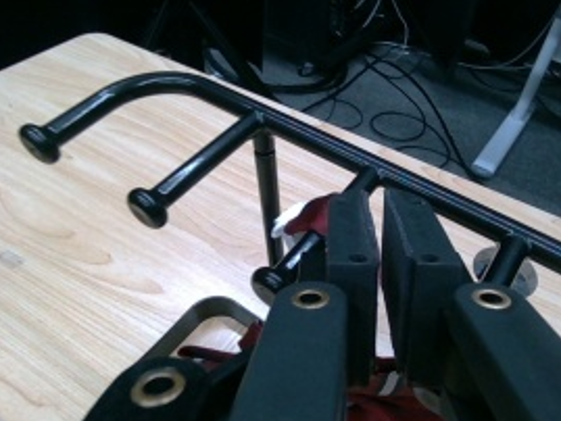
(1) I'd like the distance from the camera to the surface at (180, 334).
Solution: Depth: 28.5 centimetres.
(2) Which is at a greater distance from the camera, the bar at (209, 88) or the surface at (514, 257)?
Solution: The more distant is the bar at (209, 88).
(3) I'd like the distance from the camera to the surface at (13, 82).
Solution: About 51.3 centimetres.
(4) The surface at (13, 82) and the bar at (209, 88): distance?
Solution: I get 44.4 centimetres.
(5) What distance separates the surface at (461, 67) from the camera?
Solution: 173.5 centimetres, roughly.
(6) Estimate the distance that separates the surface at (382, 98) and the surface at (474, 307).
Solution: Just about 161.7 centimetres.
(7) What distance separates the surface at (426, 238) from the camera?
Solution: That's 8.4 centimetres.
